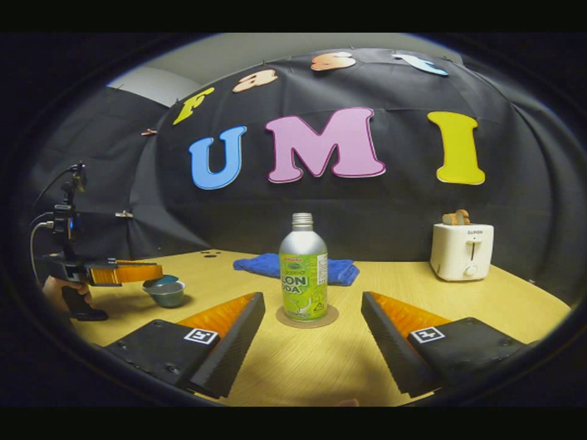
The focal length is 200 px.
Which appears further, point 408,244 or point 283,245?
point 408,244

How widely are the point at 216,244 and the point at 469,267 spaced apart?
0.875 meters

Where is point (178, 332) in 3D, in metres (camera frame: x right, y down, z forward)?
(-0.063, 0.066, 0.074)

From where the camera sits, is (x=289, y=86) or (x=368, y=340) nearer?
(x=368, y=340)

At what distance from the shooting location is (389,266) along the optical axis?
514 mm

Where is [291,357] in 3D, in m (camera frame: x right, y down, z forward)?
(-0.007, 0.178, 0.174)

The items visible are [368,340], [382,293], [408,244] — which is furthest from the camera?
[408,244]

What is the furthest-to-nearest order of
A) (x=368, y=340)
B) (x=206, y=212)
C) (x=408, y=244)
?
1. (x=206, y=212)
2. (x=408, y=244)
3. (x=368, y=340)

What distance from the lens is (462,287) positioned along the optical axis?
0.272m

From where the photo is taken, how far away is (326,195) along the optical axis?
594 millimetres

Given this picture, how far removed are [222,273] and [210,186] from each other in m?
0.394

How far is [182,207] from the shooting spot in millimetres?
782

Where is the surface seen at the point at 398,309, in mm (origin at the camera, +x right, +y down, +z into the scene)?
(70, 69, 107)

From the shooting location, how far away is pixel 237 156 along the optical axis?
67.3 centimetres

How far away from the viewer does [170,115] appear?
32.00 inches

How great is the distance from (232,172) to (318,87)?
18.64 inches

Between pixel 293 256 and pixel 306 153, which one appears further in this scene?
pixel 306 153

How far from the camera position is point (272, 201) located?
26.24 inches

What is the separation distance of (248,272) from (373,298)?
1.472 ft

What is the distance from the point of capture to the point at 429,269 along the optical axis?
433 mm

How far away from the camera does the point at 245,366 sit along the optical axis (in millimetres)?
153

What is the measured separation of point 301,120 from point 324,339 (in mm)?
669

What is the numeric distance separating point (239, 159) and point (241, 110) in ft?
0.826
